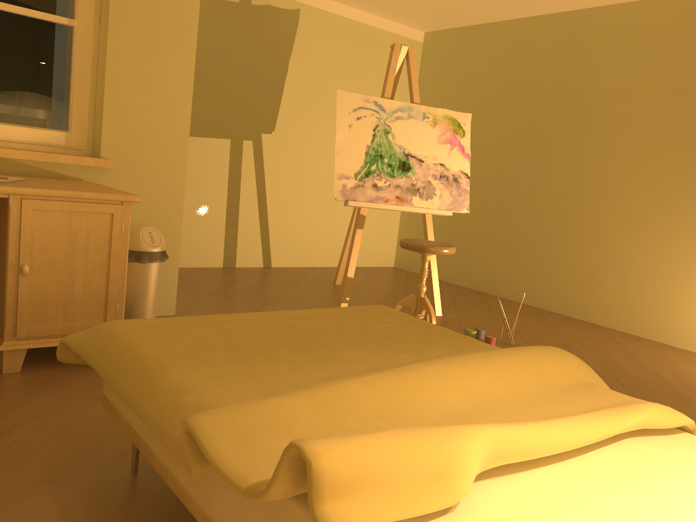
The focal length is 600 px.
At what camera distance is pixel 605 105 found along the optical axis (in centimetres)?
458

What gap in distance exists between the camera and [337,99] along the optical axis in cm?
391

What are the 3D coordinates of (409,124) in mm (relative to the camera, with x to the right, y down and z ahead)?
(421, -933, 4125)

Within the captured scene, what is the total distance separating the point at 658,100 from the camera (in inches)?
168

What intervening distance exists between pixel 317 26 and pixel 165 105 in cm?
253

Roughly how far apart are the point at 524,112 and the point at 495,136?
13.3 inches

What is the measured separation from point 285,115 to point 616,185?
2751 mm

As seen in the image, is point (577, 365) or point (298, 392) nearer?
point (298, 392)

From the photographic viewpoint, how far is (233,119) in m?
4.96

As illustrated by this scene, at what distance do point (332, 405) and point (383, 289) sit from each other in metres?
3.84

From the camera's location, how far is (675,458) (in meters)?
1.31

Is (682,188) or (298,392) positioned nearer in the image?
(298,392)

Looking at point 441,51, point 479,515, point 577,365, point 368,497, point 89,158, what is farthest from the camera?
point 441,51

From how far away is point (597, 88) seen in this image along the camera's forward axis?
4629 mm

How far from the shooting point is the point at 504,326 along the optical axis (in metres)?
3.66

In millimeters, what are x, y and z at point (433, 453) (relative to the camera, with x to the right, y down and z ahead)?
(135, 300, 943)

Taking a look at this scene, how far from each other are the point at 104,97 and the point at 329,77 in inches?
111

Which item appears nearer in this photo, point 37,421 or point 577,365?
point 577,365

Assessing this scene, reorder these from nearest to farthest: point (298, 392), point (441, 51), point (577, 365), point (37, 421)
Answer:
point (298, 392) < point (577, 365) < point (37, 421) < point (441, 51)

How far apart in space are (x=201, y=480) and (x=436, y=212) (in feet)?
10.4

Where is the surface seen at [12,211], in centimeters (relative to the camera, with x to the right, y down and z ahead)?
(-124, -18, 223)

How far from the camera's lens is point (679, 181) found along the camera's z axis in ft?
13.7

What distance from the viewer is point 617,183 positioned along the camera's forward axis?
451cm
